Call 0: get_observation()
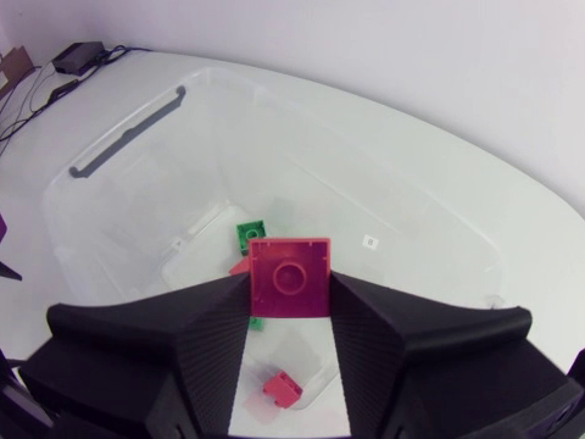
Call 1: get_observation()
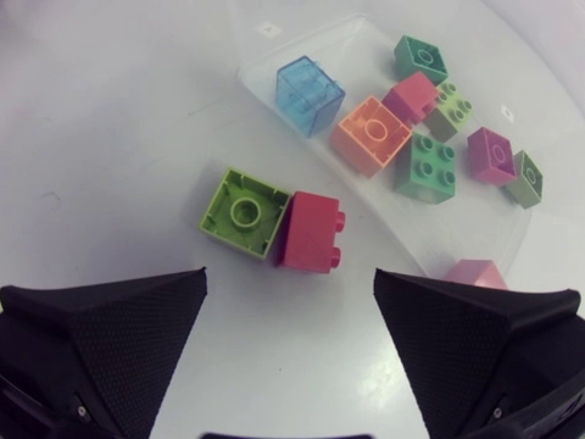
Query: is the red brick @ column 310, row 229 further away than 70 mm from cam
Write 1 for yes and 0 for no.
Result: 1
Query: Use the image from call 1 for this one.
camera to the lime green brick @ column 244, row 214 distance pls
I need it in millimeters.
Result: 124 mm
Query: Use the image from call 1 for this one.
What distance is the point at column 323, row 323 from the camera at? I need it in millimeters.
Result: 134 mm
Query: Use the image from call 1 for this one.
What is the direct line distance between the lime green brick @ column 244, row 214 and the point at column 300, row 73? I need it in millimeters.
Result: 75 mm
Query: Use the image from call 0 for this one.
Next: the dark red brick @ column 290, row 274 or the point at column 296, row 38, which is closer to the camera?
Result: The dark red brick @ column 290, row 274
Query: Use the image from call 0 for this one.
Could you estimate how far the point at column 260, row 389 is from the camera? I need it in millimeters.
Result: 245 mm
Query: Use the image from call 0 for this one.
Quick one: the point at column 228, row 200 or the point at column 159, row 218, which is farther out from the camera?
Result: The point at column 228, row 200
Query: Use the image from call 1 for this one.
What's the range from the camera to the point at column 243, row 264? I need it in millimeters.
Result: 134 mm
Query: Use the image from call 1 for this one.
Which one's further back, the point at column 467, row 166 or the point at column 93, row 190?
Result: The point at column 467, row 166
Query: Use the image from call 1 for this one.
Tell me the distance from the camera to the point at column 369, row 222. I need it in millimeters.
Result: 149 mm
